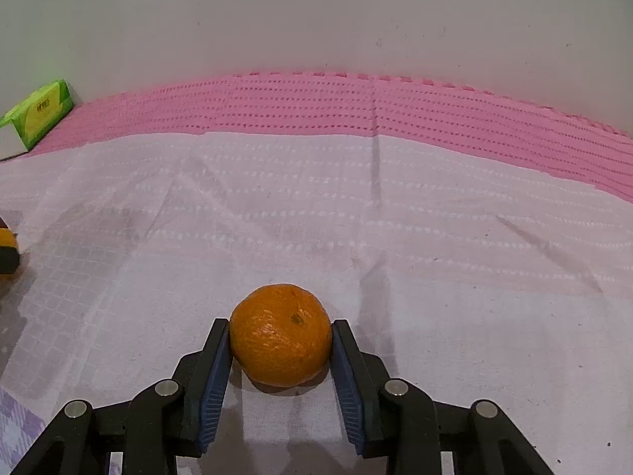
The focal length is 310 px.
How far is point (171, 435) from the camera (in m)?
0.063
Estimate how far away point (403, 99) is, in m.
0.277
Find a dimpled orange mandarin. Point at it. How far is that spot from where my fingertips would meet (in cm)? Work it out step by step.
Where the fingertips would meet: pixel (283, 334), depth ≈ 12.9 cm
Dimpled orange mandarin: pixel (281, 342), depth ≈ 10.1 cm
Ahead = object depth - fingertip depth = 10.1 - 12.9 = -2.8 cm
Right of the fingertips ≈ -0.1 cm
Down from the fingertips ≈ -0.5 cm
Straight-line distance = √(ahead² + right² + down²) = √((-2.8)² + (-0.1)² + (-0.5)²) = 2.8 cm
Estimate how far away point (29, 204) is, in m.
0.233
